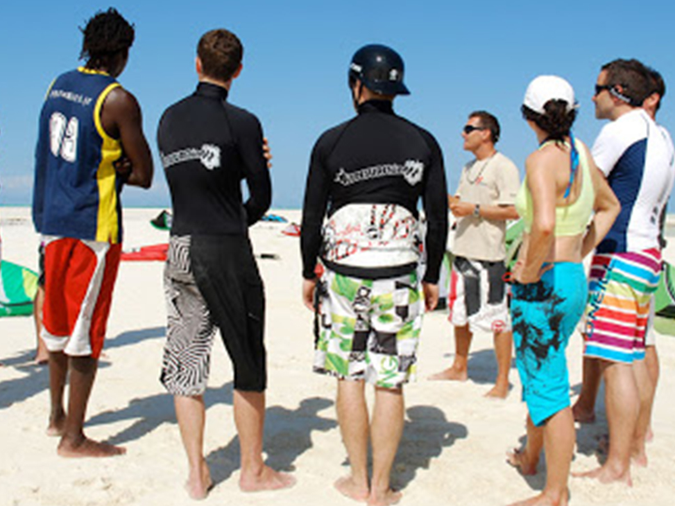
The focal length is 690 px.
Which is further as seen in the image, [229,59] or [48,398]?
[48,398]

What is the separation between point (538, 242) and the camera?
3273 mm

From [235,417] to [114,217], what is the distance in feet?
4.40

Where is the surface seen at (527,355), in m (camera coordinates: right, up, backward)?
(0.95, -0.51, -3.51)

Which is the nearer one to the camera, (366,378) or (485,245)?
(366,378)

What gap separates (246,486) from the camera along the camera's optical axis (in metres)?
3.60

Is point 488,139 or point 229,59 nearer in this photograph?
point 229,59

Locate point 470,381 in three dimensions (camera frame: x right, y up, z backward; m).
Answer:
(1.15, -1.12, -6.10)

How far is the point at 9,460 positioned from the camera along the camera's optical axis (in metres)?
3.89

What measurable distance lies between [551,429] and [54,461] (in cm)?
272

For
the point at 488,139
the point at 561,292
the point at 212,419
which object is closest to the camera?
the point at 561,292

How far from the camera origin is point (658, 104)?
15.0 ft

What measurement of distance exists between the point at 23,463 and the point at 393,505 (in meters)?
2.09

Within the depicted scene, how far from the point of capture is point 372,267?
11.4 ft

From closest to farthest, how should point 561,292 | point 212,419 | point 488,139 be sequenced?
point 561,292, point 212,419, point 488,139

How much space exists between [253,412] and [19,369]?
335 centimetres

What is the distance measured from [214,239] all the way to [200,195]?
23cm

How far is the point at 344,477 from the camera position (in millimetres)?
3821

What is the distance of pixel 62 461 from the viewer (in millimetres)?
3895

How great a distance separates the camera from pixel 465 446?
175 inches

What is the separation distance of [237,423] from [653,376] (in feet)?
8.57

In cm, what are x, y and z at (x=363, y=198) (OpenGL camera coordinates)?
(13, 27, -349)

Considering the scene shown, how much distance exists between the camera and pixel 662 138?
4038 mm
